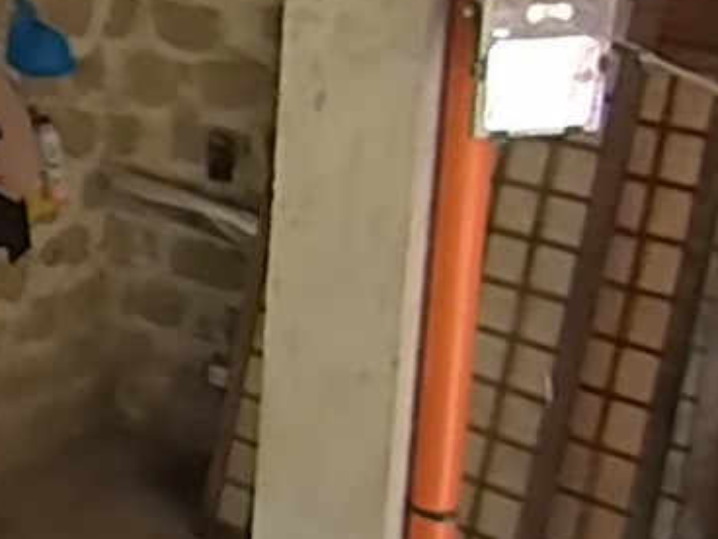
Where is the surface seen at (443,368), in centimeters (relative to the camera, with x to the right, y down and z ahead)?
(13.2, 15.3, 219.1)

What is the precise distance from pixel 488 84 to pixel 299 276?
49.9 centimetres

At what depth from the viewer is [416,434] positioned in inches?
87.86

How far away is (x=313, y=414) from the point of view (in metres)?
2.24

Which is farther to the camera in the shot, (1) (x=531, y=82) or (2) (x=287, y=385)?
(2) (x=287, y=385)

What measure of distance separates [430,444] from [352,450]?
124 mm

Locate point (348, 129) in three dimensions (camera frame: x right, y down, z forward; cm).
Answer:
(-1.6, -21.0, 207.5)

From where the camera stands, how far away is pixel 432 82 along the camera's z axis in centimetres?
199.4

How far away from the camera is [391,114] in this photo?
79.73 inches

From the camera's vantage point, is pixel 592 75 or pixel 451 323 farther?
pixel 451 323

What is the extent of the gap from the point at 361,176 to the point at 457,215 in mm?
160

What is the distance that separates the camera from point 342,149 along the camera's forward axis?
2.09 meters

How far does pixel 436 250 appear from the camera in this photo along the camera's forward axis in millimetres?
2121

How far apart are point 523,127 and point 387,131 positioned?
0.817 feet

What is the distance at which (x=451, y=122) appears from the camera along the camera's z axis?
205.8cm

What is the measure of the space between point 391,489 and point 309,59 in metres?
0.69

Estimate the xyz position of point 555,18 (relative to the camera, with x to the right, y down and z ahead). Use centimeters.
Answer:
(25.9, -33.2, 183.4)

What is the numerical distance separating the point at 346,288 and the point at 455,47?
0.41 m

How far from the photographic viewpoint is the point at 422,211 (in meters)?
2.08

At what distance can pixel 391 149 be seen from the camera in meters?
2.03

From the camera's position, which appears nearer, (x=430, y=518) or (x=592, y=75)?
(x=592, y=75)
